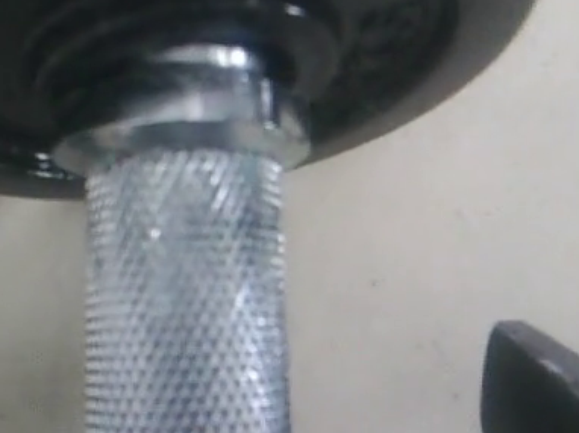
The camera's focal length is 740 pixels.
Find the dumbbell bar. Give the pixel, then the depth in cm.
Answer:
(190, 432), 7.8 centimetres
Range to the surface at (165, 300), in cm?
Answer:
8.0 centimetres, roughly.
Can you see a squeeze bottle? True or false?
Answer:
false
